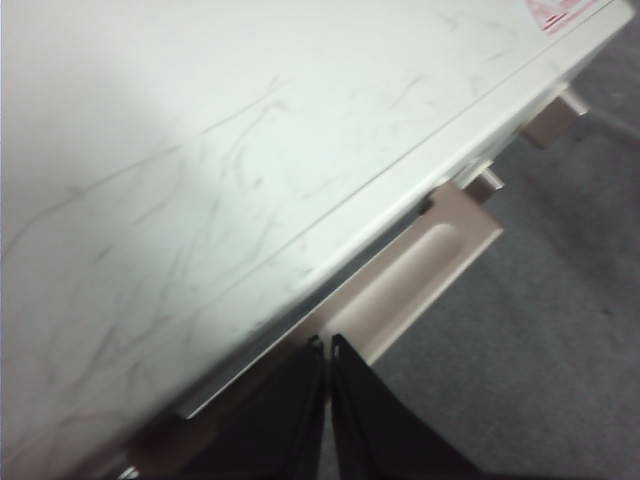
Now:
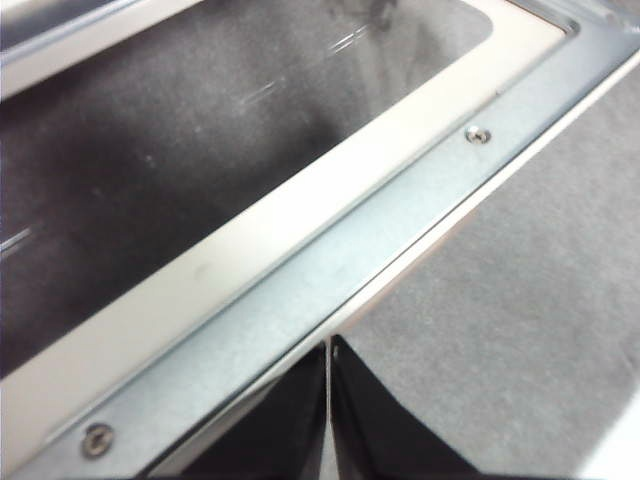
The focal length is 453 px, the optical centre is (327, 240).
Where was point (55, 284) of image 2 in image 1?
out of view
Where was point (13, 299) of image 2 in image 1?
out of view
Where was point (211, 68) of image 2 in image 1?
hidden
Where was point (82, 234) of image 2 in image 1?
out of view
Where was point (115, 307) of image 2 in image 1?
out of view
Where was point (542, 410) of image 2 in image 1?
out of view
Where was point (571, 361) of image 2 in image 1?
out of view
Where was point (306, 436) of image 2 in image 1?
on the gripper
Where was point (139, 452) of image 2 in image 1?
out of view
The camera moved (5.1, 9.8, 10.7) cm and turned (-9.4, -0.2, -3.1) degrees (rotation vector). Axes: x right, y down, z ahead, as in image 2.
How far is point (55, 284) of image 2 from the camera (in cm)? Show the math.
Same point in image 1: out of view, so can't triangulate
Depth ≈ 16.4 cm
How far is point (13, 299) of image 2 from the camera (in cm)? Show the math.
Same point in image 1: out of view, so can't triangulate
Depth ≈ 16.0 cm
